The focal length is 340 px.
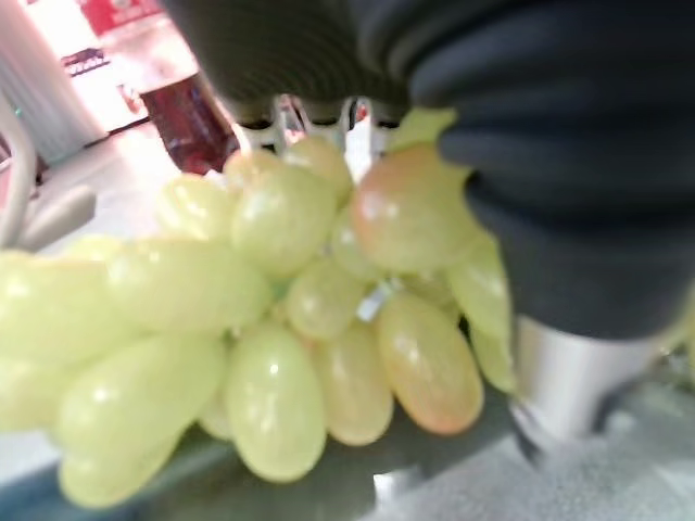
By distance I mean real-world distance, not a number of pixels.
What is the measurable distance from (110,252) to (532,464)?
13.1 centimetres

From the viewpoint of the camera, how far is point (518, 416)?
0.078 m

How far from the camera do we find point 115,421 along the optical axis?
8.2 centimetres

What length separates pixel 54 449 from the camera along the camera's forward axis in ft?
0.442

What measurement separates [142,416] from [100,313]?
0.028 metres

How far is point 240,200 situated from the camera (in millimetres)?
95

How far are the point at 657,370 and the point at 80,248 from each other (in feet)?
0.574

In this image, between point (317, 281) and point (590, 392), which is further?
point (317, 281)

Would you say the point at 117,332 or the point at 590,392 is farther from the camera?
the point at 117,332

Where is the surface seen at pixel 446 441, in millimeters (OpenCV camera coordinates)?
(28, 51, 105)

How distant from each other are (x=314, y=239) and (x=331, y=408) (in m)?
0.050

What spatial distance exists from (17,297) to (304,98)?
85 mm

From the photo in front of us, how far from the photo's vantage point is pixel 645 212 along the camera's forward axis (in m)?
0.047

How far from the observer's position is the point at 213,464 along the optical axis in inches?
4.45

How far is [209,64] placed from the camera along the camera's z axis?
81 millimetres

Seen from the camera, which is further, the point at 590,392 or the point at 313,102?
the point at 313,102

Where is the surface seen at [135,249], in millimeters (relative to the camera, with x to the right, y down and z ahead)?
(-56, -7, 87)

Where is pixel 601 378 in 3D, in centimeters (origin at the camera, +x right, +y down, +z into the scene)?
(4.4, 1.8, 6.1)

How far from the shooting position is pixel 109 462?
0.085 meters

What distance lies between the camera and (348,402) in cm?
10.0

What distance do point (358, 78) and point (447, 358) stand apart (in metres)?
0.076
